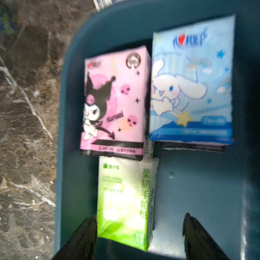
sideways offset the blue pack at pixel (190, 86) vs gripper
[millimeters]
33 millimeters to the right
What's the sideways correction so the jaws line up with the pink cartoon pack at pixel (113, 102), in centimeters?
2 centimeters to the left
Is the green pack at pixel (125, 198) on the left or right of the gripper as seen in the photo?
Left
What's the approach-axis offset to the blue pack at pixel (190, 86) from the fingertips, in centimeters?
4 centimeters
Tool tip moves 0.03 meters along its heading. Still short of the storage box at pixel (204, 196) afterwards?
Yes
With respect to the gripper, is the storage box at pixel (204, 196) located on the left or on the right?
Right
